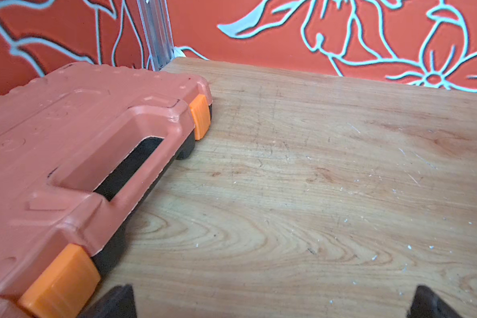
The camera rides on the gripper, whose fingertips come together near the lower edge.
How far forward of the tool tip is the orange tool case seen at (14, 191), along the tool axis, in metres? About 0.086 m.
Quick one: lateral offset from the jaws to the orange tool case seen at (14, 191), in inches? About 6.8 in left, I think.
